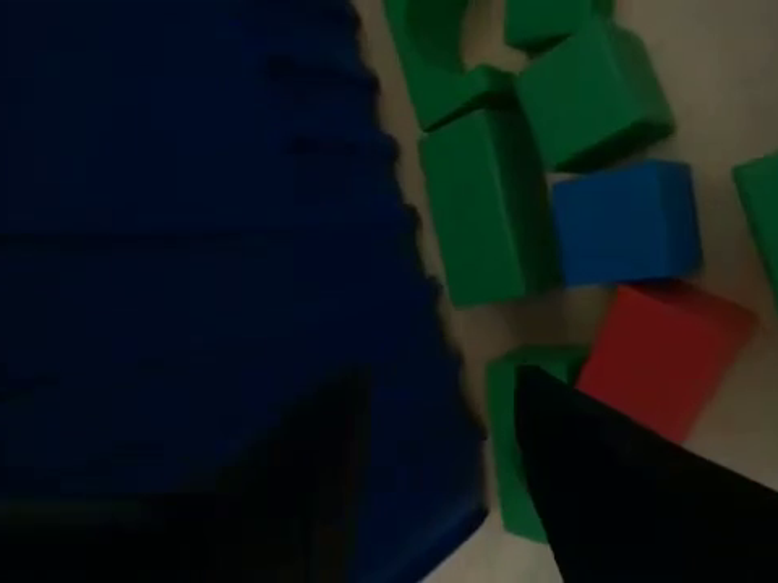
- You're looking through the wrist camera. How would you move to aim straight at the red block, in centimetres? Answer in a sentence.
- You point straight at the red block after moving 5.9cm to the right and 0.2cm up.
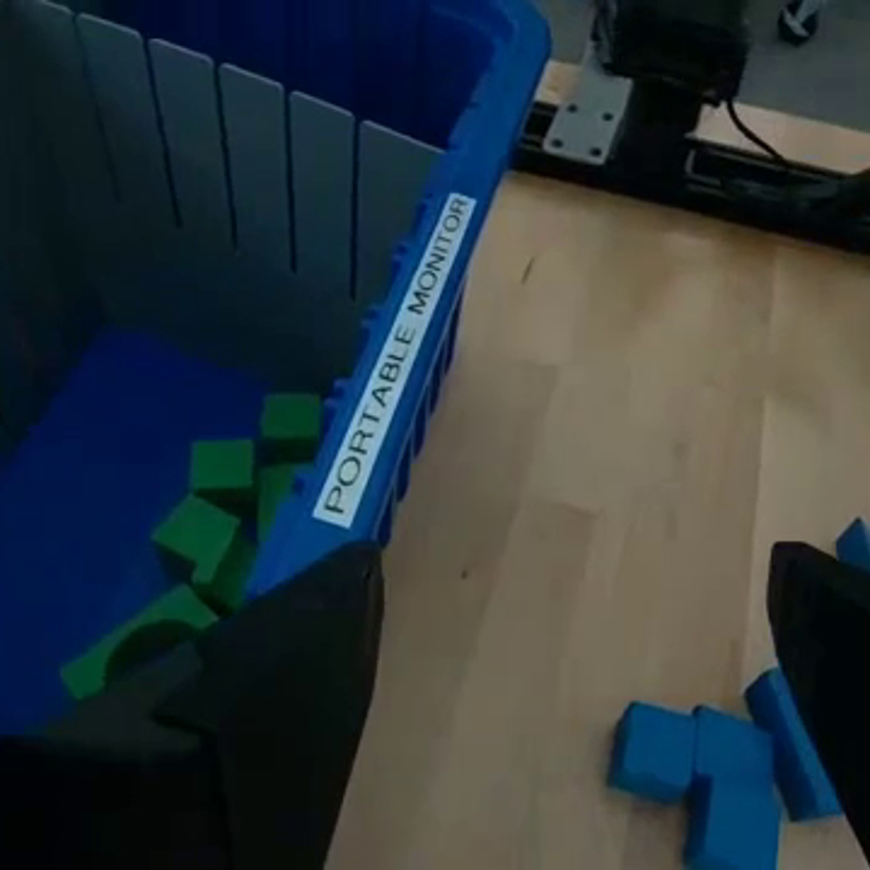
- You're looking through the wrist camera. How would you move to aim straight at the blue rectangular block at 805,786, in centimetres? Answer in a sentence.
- You point straight at the blue rectangular block at 805,786 after moving 11.4cm to the right and 19.5cm down.
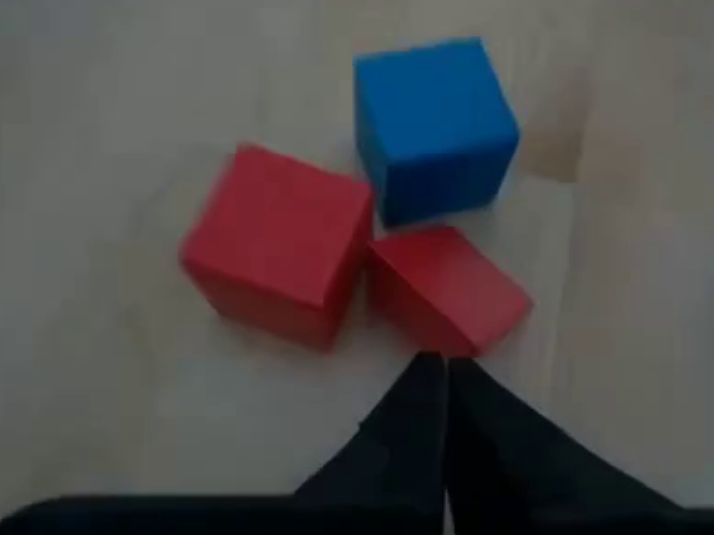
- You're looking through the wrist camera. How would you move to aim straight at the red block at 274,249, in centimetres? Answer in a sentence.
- You point straight at the red block at 274,249 after moving 3.2cm to the left and 2.2cm up.
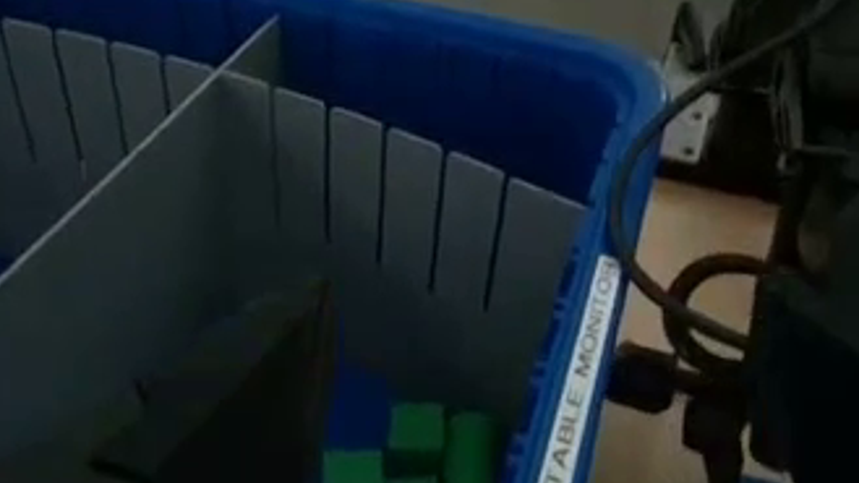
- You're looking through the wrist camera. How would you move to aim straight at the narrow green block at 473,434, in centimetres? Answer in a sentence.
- You point straight at the narrow green block at 473,434 after moving 1.3cm to the left and 23.8cm down.
